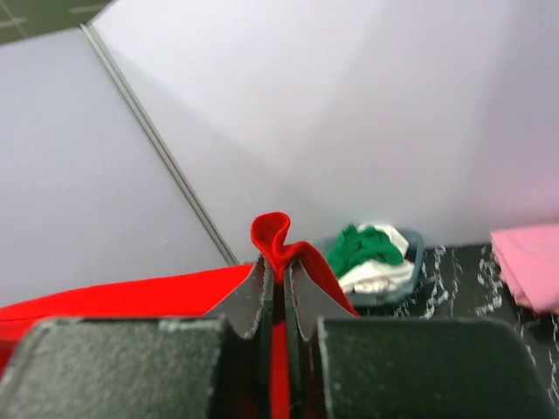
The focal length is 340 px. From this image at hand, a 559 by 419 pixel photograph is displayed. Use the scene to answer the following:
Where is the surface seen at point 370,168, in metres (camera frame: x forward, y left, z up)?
(0.891, -0.228, 0.116)

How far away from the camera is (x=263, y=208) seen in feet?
3.711

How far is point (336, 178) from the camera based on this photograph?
950mm

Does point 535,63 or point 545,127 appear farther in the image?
point 545,127

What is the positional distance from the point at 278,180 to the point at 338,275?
1.131 ft

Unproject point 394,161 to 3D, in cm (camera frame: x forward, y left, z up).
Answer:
(85.2, -27.8, 12.8)

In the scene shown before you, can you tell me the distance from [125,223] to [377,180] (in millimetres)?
735

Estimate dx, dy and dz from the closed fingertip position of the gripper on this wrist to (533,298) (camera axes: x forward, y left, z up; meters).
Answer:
(0.484, -0.470, -0.141)

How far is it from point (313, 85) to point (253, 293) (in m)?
0.802

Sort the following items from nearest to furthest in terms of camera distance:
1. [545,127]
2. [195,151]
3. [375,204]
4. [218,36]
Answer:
[545,127], [218,36], [375,204], [195,151]

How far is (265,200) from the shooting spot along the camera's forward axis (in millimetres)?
1104

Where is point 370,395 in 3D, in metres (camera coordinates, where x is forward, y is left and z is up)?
(0.032, -0.008, -0.017)

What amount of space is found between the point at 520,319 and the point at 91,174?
3.568 ft

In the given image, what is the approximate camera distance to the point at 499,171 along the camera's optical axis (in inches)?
30.06

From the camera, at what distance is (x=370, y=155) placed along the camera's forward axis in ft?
2.851

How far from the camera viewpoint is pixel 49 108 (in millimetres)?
874

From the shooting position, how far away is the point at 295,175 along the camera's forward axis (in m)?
0.998

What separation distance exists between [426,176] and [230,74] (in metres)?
0.566

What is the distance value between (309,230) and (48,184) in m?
0.734

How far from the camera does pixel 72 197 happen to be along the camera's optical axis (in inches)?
35.26

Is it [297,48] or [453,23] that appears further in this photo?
[297,48]

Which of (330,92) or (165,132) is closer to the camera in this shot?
(330,92)

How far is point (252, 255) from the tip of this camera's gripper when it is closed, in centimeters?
116.8

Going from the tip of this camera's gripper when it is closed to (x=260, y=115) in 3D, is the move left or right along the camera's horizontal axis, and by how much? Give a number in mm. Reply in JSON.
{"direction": "left", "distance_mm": 59}

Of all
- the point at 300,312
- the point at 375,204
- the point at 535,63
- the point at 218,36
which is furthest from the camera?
the point at 375,204

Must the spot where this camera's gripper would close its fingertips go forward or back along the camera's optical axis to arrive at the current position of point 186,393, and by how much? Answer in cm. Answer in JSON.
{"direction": "back", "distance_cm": 11.4}

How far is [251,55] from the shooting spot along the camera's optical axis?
83.9cm
